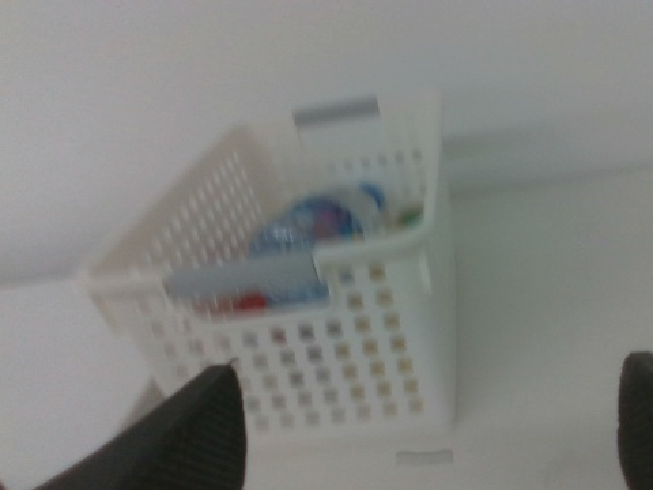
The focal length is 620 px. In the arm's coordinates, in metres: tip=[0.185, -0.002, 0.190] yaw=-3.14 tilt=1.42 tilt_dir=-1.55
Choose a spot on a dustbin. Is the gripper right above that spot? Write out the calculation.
Dustbin: at (385, 354)
Where the gripper would land: below the image
Error right in the image ≈ -0.035 m
Error up in the image ≈ 0.161 m
Image right, in the arm's axes = (cos(yaw), sin(yaw)) = (cos(-3.14), sin(-3.14)) = (-1.000, -0.002)
Image up, in the arm's axes = (-sin(yaw), cos(yaw)) = (0.002, -1.000)
Move = error right · image right + error up · image up = -0.035 · (-1.000, -0.002) + 0.161 · (0.002, -1.000) = (0.035, -0.161) m
Goal = tip + move = (0.185, -0.002) + (0.035, -0.161) = (0.220, -0.163) m
Distance to move = √(0.035² + (-0.161)²) = 0.165 m
Lined up (within 0.02 m)? 0.165 ≥ 0.02, so no
